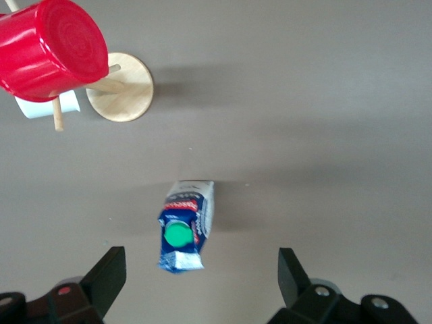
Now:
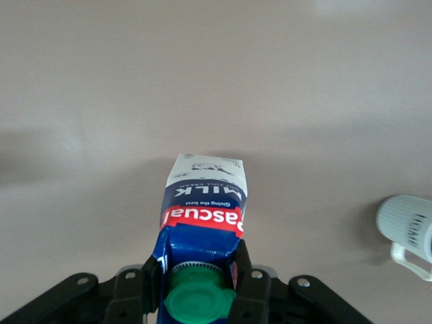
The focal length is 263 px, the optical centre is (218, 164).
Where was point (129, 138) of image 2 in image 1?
[302, 74]
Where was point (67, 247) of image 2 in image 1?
[243, 157]
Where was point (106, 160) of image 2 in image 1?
[282, 90]
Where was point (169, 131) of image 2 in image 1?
[333, 70]
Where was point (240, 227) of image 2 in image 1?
moved
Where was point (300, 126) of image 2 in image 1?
out of view
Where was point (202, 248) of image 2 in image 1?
moved
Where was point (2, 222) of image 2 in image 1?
[199, 133]
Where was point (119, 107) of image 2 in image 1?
[298, 48]
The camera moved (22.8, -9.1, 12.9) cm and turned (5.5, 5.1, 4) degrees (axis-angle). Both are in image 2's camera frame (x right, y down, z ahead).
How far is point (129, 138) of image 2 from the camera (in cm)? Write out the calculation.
Same point in image 1: (302, 74)
Lens distortion: small
Without the rotation = (302, 74) rotated by (-5.5, -5.1, -4) degrees = (270, 99)
Disparity in x = 270 − 129 = 141 px
Pixels from centre = 270 − 218 = 52 px
Depth = (focal length × move right − pixels from centre × move ahead) ÷ disparity = (263 × 22.8 − 52 × 12.9) ÷ 141 = (5996.4 − 670.8) ÷ 141 = 5325.6 ÷ 141 = 37.8 cm
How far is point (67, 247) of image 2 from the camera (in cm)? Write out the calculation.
Same point in image 1: (243, 157)
Lens distortion: small
Without the rotation = (243, 157) rotated by (-5.5, -5.1, -4) degrees = (220, 181)
Disparity in x = 220 − 67 = 153 px
Pixels from centre = 220 − 218 = 2 px
Depth = (focal length × move right − pixels from centre × move ahead) ÷ disparity = (263 × 22.8 − 2 × 12.9) ÷ 153 = (5996.4 − 25.8) ÷ 153 = 5970.6 ÷ 153 = 39.0 cm
